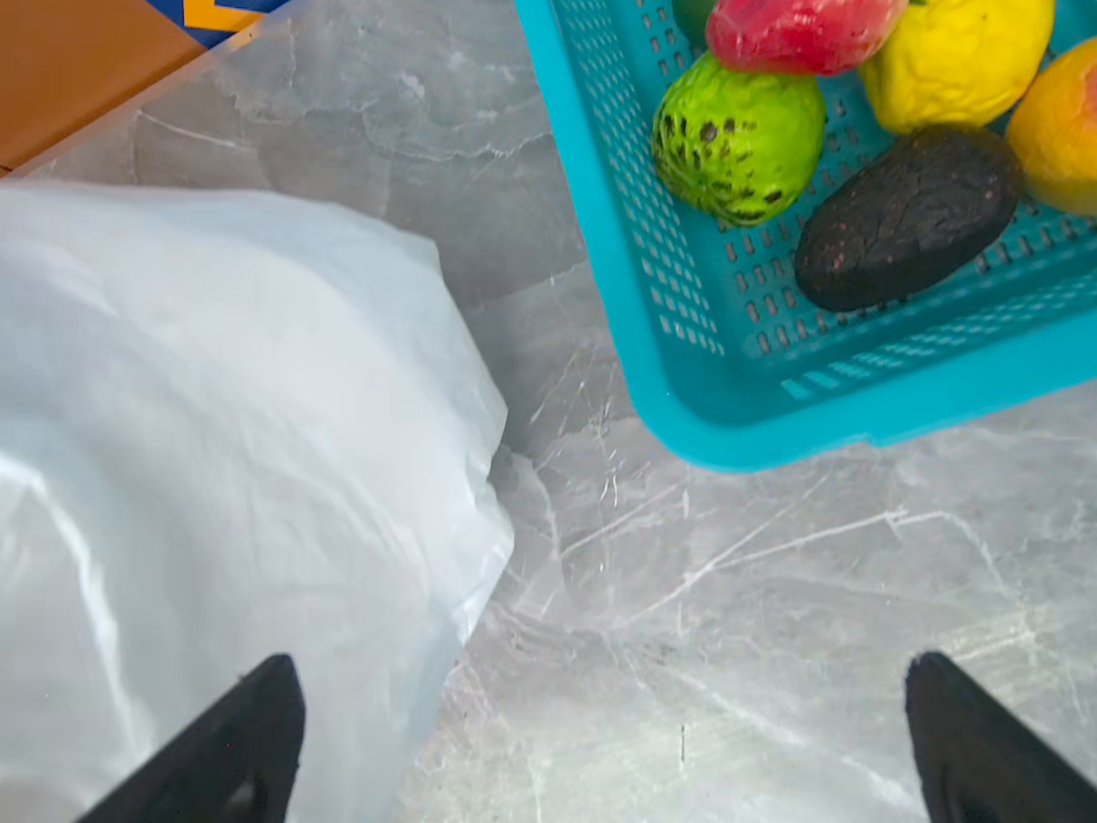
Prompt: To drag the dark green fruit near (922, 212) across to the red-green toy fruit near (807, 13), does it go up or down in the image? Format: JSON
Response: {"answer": "up"}

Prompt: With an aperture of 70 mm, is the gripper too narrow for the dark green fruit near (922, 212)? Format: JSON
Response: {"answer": false}

